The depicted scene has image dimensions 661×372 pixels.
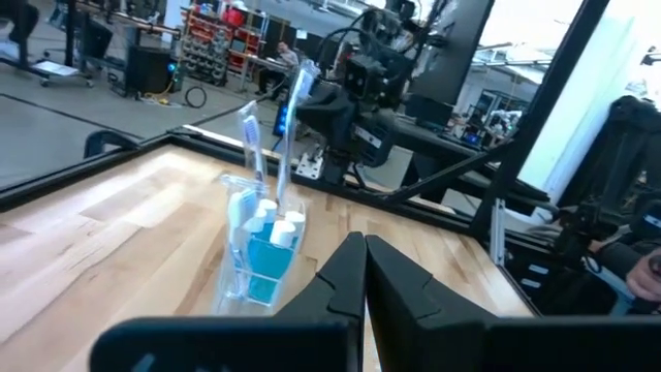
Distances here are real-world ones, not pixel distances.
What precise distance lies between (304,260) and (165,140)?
46.3cm

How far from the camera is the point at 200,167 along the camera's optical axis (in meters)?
0.660

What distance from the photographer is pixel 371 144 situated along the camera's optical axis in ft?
1.526

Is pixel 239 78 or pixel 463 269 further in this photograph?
pixel 239 78

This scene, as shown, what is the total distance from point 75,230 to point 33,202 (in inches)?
3.39

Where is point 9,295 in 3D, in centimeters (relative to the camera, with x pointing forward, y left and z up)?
(28.8, 28.1, -9.2)

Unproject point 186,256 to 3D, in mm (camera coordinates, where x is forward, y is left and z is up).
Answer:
(398, 176, -81)

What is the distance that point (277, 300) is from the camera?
36.6cm

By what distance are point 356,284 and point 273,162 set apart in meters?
0.675

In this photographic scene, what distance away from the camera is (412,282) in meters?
0.071

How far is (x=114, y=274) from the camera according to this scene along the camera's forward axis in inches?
13.41

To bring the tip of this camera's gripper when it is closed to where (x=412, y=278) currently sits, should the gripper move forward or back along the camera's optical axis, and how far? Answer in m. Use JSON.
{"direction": "back", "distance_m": 0.036}

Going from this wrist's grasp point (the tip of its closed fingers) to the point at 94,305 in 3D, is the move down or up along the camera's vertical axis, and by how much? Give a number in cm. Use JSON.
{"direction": "down", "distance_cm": 8.7}

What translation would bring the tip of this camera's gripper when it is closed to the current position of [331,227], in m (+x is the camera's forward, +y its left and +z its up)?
(0.469, 0.014, -0.048)

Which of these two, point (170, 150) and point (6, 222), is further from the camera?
point (170, 150)

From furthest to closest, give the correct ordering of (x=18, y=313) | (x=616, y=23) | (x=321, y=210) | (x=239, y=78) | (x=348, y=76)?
(x=239, y=78)
(x=616, y=23)
(x=321, y=210)
(x=348, y=76)
(x=18, y=313)

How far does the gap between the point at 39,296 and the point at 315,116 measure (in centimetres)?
33.8

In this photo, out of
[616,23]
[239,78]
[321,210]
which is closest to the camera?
[321,210]

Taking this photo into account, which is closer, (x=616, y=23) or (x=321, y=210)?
(x=321, y=210)

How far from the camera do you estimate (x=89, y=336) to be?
0.898 ft

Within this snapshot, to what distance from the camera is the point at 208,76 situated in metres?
4.332

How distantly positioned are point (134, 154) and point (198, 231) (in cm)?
27.8

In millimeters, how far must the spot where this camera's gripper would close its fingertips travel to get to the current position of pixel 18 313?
329

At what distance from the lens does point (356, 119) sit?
0.463 meters

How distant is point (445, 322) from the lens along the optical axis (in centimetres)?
5.4

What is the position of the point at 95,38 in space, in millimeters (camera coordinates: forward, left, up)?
(3431, 2471, 1556)

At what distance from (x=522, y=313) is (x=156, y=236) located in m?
0.528
